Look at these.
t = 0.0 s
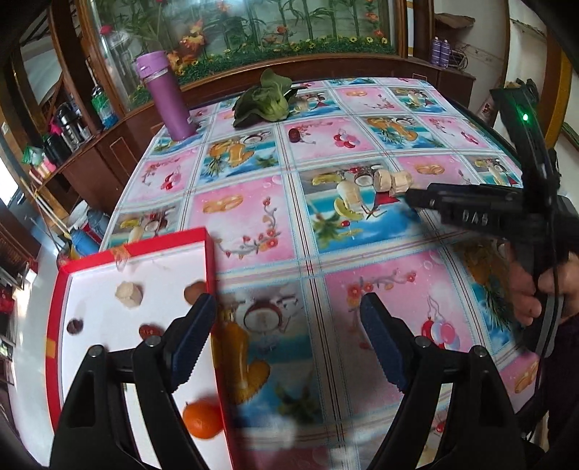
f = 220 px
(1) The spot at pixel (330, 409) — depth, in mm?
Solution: approx. 128 mm
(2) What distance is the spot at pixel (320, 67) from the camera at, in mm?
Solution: approx. 958 mm
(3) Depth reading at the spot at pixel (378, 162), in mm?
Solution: approx. 275 mm
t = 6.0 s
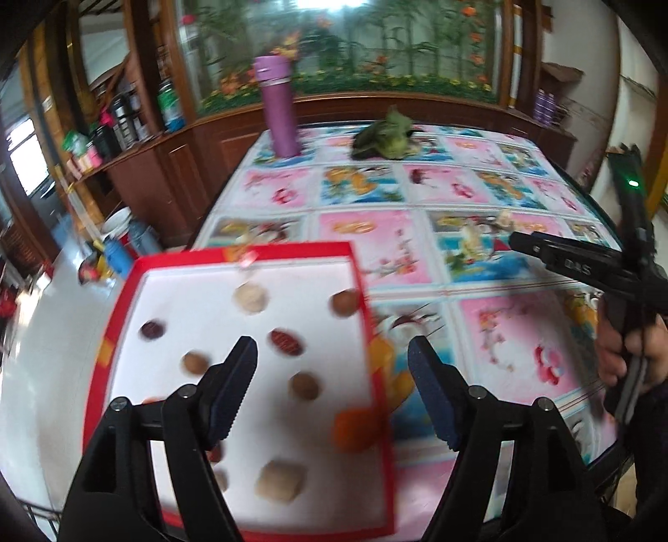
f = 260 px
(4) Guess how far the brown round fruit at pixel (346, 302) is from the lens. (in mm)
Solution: approx. 221 mm
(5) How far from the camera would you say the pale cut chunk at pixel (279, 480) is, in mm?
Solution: approx. 121 mm
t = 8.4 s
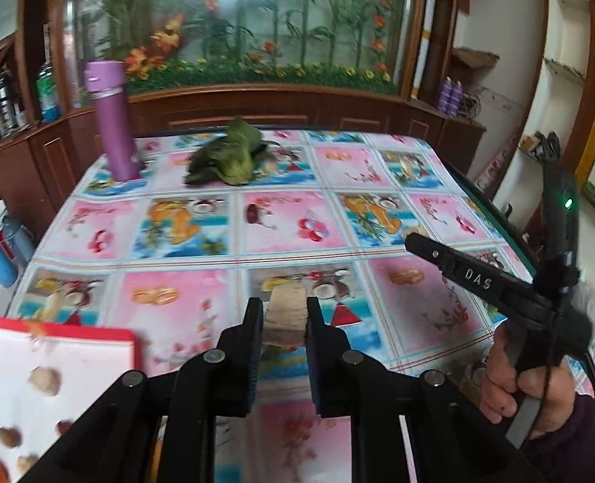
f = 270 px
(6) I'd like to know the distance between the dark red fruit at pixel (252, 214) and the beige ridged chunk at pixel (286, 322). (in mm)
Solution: approx. 256 mm
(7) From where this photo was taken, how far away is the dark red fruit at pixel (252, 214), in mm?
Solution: approx. 351 mm
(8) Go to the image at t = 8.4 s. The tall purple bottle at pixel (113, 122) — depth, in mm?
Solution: approx. 326 mm
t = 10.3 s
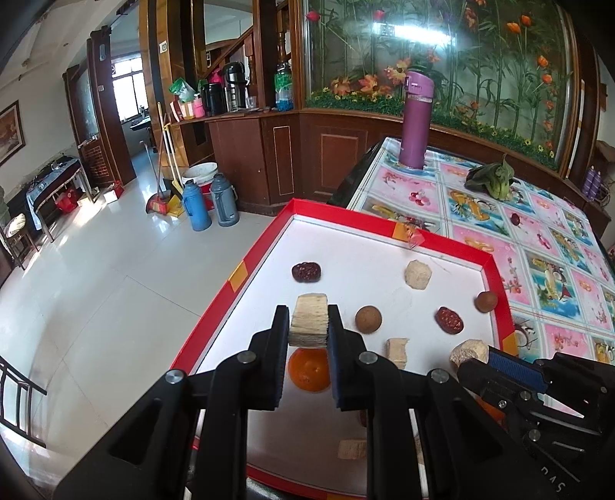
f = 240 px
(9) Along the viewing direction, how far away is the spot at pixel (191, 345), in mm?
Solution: approx. 147 mm
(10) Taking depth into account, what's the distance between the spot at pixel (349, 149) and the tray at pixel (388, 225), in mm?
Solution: approx. 1190 mm
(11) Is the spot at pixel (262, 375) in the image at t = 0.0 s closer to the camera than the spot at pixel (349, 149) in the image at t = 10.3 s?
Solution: yes
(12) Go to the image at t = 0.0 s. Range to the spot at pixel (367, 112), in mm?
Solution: approx. 375 mm
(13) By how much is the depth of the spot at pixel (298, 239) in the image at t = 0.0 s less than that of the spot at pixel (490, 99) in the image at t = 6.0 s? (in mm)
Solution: 786 mm
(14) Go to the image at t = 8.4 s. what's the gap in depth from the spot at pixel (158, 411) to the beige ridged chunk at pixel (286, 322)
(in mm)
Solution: approx. 49 mm
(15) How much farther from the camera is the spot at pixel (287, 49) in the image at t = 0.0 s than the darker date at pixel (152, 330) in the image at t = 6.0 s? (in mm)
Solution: 701 mm
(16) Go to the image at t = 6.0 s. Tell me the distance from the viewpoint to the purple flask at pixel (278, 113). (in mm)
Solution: approx. 413 mm
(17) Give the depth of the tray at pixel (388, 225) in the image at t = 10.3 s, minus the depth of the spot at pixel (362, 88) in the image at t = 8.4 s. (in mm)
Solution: -957 mm
